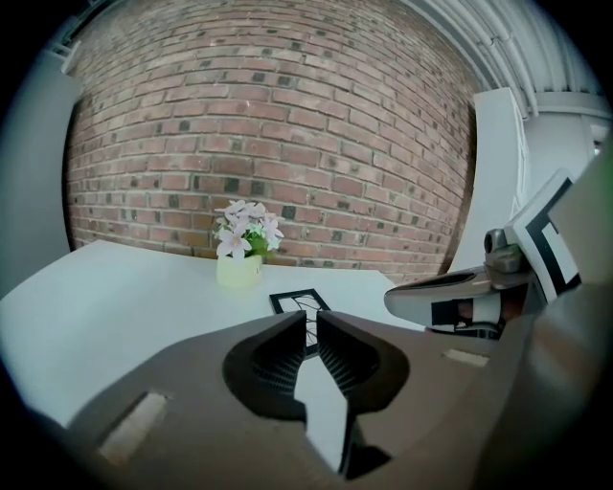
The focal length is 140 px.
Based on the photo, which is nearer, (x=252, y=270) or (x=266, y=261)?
(x=252, y=270)

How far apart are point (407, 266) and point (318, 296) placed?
0.554 metres

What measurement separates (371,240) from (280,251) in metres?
0.339

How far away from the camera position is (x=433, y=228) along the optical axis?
58.6 centimetres

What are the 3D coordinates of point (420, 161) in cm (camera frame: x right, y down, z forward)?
(46.4, -33.0, 45.6)

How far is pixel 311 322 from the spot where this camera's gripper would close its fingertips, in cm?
16.8

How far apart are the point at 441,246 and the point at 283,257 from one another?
0.855m

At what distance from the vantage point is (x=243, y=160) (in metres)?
0.354

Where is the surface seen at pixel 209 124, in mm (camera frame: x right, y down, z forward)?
(-279, -332, 295)

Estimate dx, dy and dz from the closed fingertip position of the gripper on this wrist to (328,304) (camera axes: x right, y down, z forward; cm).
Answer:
(3.9, 9.3, 20.5)

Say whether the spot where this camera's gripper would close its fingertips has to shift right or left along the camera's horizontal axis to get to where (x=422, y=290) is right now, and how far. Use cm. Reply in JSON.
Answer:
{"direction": "right", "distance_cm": 9.6}

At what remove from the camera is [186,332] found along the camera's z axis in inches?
6.64

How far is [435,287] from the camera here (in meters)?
0.100

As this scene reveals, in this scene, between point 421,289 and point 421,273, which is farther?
point 421,273

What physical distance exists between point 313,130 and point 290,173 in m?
0.148

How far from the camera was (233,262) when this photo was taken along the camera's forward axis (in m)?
0.286

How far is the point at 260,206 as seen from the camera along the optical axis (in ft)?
1.095

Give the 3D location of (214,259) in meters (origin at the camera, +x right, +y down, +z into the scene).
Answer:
(-0.286, 0.056, 0.395)

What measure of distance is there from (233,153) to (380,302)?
1.891 feet

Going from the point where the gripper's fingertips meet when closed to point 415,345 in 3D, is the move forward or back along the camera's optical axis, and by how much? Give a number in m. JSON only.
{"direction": "back", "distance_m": 0.062}

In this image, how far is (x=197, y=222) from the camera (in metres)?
0.379

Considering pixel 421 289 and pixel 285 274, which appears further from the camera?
pixel 285 274

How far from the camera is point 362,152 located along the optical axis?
40.9 centimetres

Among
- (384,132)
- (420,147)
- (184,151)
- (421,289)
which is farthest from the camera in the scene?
(420,147)

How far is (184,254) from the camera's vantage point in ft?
1.302

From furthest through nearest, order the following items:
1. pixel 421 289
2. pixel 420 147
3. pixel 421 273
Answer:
pixel 421 273 → pixel 420 147 → pixel 421 289

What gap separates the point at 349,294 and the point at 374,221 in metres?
0.287
